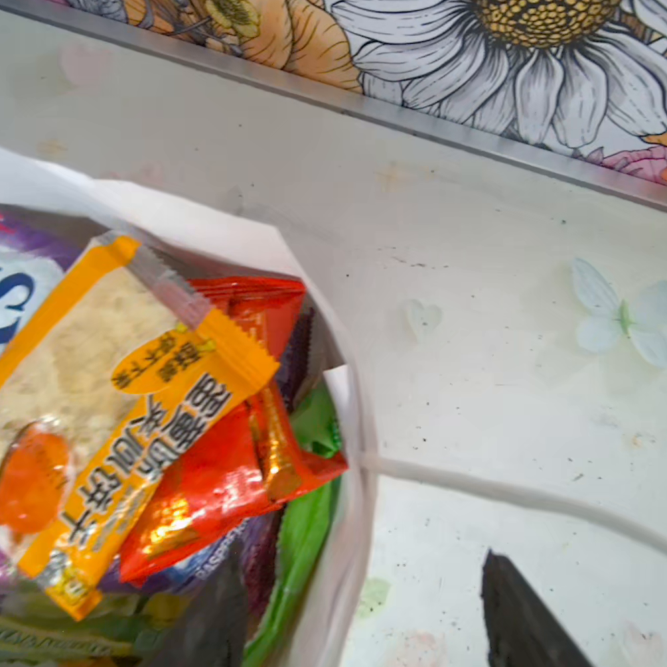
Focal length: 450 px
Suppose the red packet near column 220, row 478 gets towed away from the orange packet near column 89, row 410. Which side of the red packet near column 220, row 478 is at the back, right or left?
left

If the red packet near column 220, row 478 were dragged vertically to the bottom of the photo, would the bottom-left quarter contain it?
yes

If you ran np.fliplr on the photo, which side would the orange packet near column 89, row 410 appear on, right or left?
right

